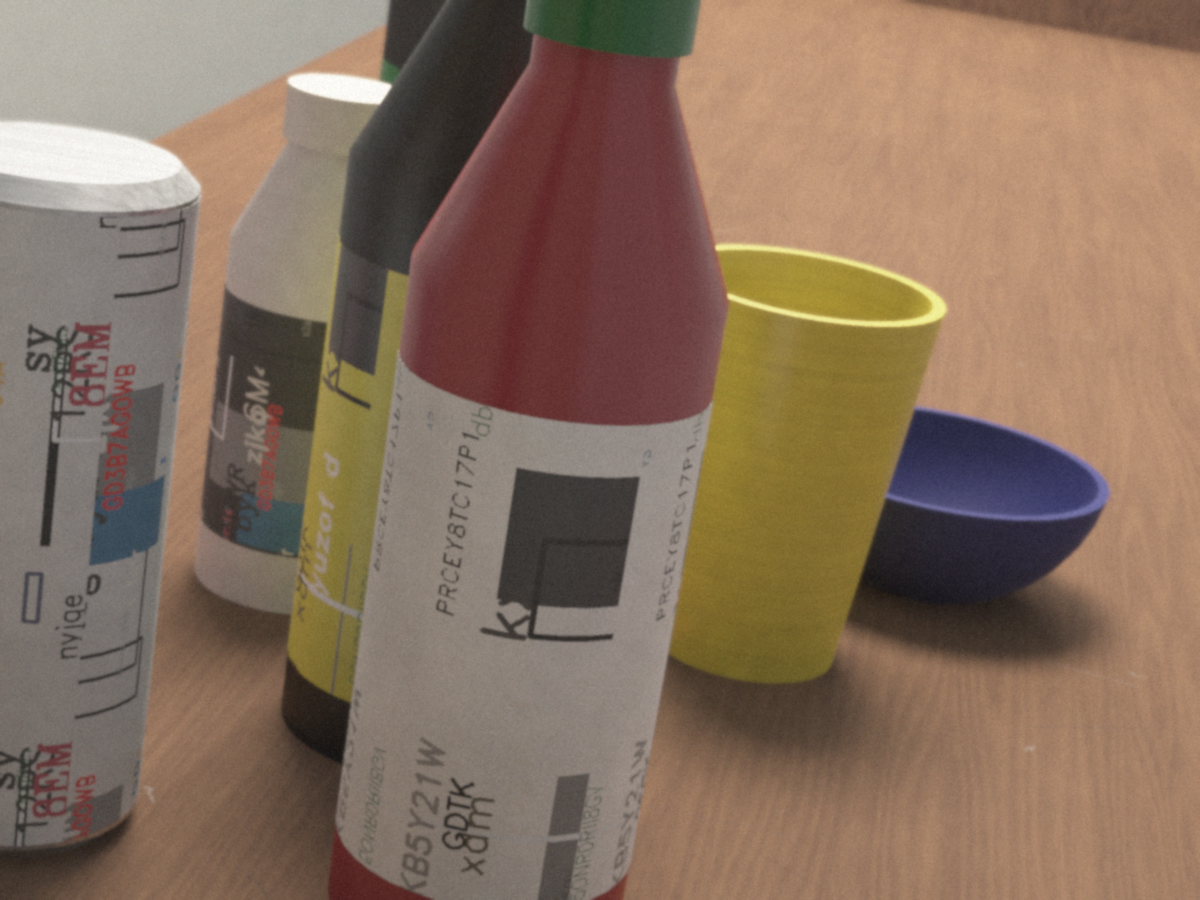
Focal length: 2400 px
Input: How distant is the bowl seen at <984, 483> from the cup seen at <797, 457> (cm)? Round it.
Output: 16 centimetres
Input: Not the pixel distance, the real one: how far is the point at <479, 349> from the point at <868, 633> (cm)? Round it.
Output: 26 centimetres
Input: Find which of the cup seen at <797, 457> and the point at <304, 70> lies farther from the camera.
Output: the point at <304, 70>
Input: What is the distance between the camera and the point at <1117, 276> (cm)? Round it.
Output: 111 centimetres
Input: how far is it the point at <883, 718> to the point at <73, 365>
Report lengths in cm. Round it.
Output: 24 centimetres
